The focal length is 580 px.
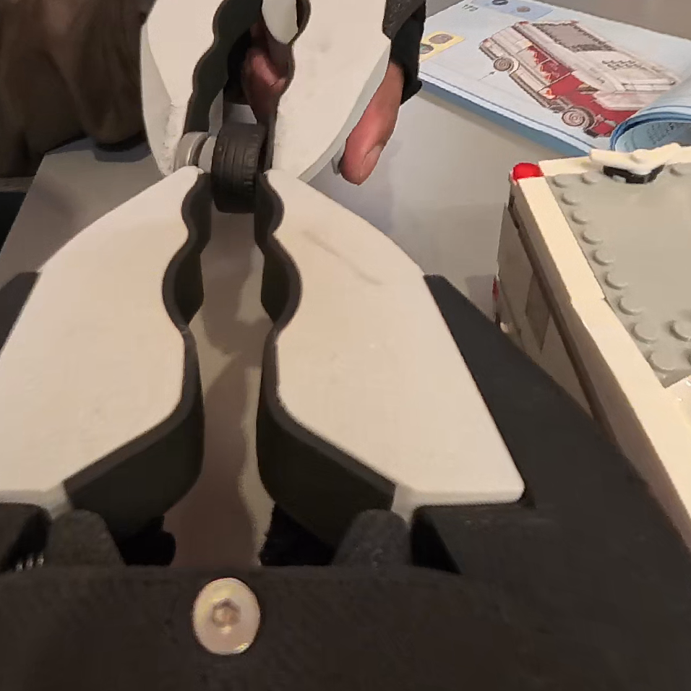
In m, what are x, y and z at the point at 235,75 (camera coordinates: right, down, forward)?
(-0.044, -0.108, 0.211)

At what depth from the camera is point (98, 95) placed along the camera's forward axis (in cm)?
30.4

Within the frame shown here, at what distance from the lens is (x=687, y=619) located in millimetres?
67

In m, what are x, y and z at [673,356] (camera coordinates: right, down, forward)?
(0.070, -0.001, 0.149)

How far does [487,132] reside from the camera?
1.050 ft

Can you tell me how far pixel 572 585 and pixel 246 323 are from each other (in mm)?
201

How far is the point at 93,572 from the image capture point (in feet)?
0.185

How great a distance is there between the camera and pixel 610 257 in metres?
0.167

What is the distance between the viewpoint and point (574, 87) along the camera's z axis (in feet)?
1.081

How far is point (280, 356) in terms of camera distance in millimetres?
82

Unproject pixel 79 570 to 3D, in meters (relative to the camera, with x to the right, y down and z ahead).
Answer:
(-0.026, 0.021, 0.059)

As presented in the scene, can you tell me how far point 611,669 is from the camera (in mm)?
63

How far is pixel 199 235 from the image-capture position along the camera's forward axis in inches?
4.45
